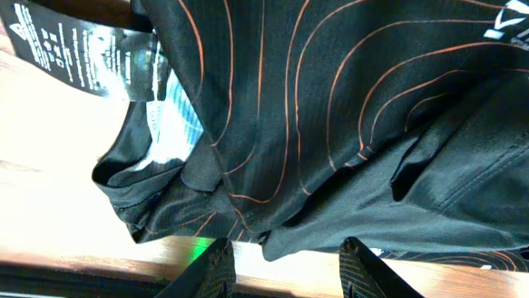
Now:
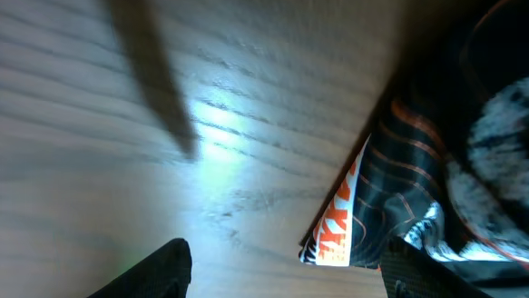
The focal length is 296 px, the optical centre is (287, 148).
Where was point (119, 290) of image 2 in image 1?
on the gripper
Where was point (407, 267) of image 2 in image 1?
on the gripper
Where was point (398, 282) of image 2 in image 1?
on the gripper
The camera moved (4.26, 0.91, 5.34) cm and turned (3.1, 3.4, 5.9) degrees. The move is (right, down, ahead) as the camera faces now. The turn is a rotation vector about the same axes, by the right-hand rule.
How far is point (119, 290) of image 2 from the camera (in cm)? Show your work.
Match in image 1: it moves with the camera, so can't triangulate
Estimated depth ≈ 6.1 cm
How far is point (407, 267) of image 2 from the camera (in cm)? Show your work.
Match in image 1: it moves with the camera, so can't triangulate
Estimated depth ≈ 7.9 cm
